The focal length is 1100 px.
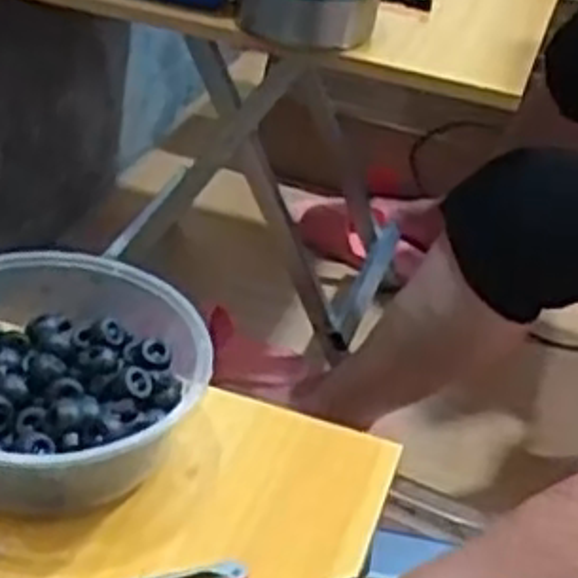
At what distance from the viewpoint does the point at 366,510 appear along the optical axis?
1.664 feet

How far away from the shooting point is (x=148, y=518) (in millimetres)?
475

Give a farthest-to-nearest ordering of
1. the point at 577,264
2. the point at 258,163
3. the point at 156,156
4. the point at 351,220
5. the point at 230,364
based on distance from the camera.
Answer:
the point at 156,156 → the point at 351,220 → the point at 230,364 → the point at 258,163 → the point at 577,264

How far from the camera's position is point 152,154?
1.722m

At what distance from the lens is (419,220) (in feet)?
5.239

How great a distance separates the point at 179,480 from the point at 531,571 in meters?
0.212

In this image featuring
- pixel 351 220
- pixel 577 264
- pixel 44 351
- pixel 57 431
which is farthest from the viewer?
pixel 351 220

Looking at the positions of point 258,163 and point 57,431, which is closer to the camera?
point 57,431

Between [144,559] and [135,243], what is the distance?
1042 mm

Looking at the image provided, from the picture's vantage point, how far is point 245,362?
4.463 feet

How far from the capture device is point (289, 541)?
1.589 ft

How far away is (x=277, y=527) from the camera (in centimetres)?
48.9

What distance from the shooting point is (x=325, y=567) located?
47.9 centimetres

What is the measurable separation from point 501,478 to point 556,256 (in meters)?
0.396

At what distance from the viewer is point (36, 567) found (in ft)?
1.458

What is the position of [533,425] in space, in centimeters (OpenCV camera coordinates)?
(28.9, 16.2, 132.3)

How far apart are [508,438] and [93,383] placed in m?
0.906

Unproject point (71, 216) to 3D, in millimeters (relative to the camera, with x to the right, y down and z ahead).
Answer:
(-312, -103, 1550)

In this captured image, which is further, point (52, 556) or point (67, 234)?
point (67, 234)

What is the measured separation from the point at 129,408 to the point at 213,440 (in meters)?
0.077

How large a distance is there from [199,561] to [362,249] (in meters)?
1.098

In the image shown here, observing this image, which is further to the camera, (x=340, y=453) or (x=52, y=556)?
(x=340, y=453)

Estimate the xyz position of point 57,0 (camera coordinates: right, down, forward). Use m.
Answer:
(-0.213, -0.265, 0.996)
